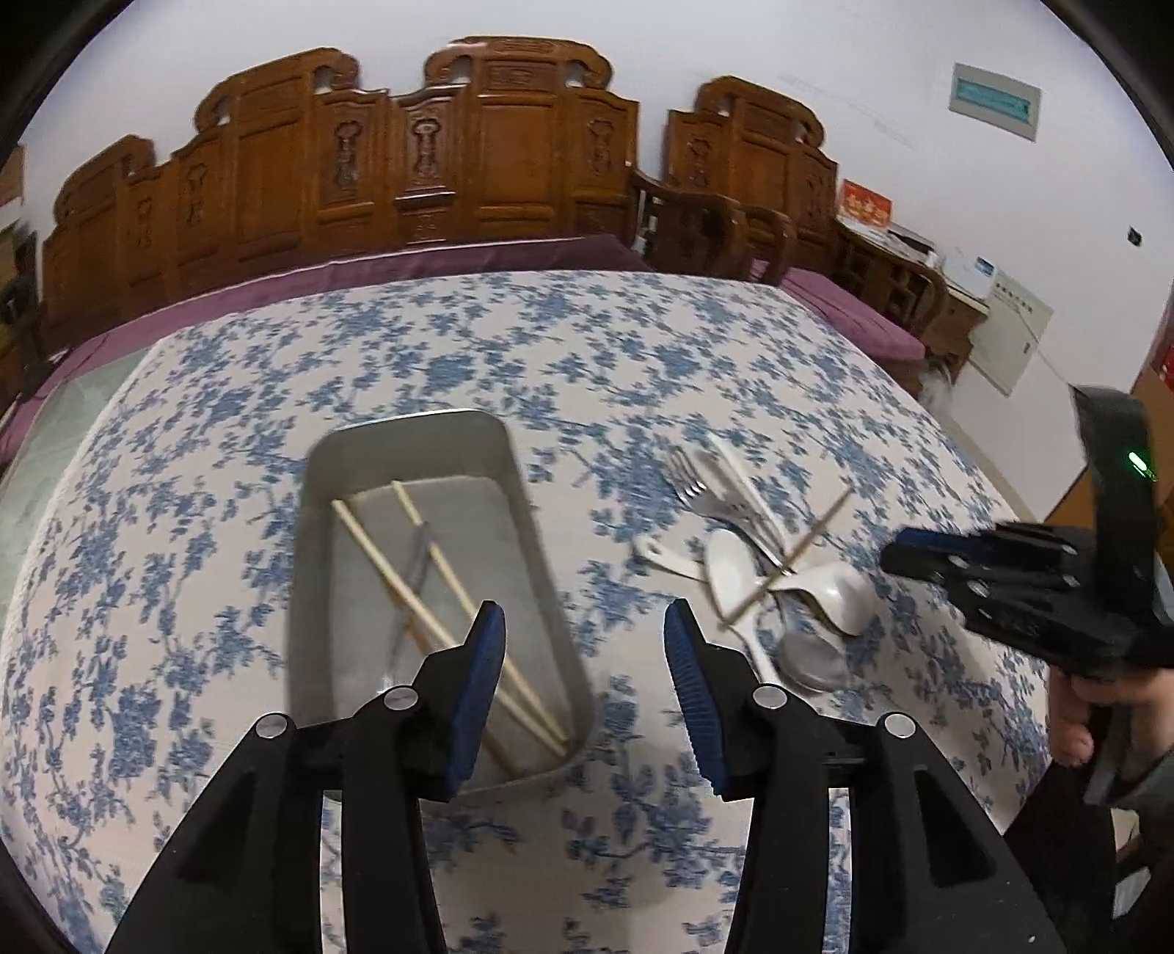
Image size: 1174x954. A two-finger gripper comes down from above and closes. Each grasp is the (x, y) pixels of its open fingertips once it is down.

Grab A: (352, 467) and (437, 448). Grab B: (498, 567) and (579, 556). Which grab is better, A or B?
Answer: B

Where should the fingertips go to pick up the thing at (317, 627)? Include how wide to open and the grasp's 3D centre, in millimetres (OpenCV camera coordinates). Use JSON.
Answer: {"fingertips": [[385, 617], [485, 586]], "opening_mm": 58, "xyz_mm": [-82, 55, 231]}

